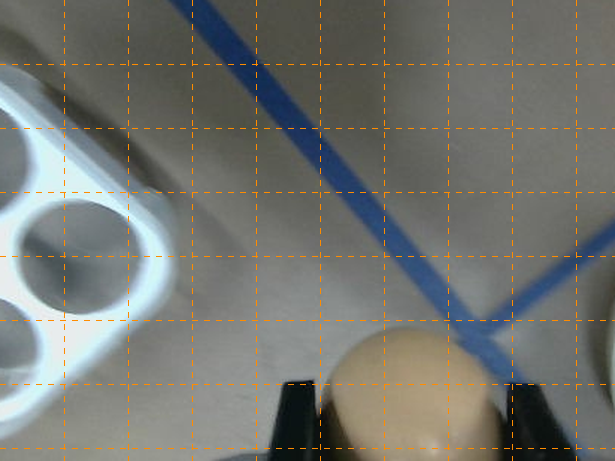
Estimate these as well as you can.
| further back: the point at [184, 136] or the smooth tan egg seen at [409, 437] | point at [184, 136] |
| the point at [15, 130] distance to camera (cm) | 23.5 |
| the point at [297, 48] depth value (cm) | 23.6 |
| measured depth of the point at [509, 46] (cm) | 24.4 |
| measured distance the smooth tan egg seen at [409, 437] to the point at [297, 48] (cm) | 14.8 |
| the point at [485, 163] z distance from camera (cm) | 25.9 |
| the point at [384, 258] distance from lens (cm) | 26.8 |
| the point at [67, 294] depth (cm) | 25.7 |
